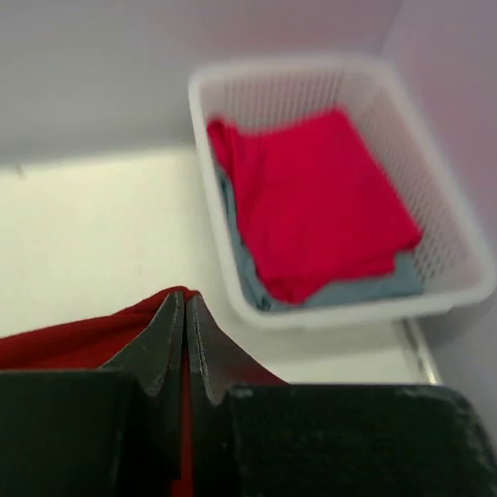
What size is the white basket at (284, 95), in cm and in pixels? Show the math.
True size ≈ 27.4 cm
Edge pixels: (209, 211), (449, 170)
Size in pixels = sqrt((449 - 209)^2 + (211 - 170)^2) = 243 px
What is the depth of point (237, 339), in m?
0.49
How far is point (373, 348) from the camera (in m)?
0.49
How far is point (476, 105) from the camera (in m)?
0.40
